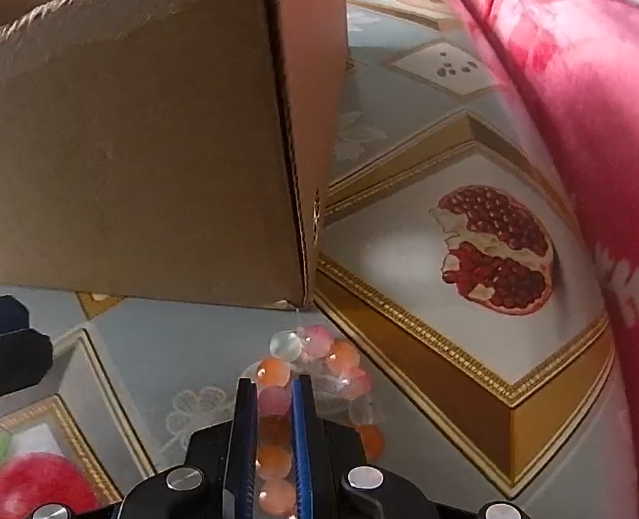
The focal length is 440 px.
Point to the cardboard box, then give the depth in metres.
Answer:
(97, 160), 0.098 metres

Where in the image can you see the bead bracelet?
(319, 368)

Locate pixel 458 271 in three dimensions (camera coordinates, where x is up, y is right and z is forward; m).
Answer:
(-0.004, 0.050, 0.152)

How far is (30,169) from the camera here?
0.10 metres

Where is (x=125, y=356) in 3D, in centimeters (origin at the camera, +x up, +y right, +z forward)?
(-3.3, -6.6, 13.8)

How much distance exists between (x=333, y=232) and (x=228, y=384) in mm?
70

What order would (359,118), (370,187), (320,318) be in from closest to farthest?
(320,318)
(370,187)
(359,118)

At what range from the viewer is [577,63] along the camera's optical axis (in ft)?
0.78

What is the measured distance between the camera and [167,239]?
122 mm

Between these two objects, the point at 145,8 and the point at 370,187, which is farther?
the point at 370,187

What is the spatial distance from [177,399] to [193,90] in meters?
0.09

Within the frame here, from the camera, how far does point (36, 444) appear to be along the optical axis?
0.381ft

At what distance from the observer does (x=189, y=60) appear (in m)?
0.08

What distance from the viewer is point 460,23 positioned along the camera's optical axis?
0.30 metres

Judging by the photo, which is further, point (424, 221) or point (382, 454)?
point (424, 221)

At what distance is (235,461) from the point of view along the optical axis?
8.2 centimetres

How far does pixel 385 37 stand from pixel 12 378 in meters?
0.29

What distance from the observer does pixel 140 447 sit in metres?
0.12

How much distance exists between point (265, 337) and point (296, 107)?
0.253 feet
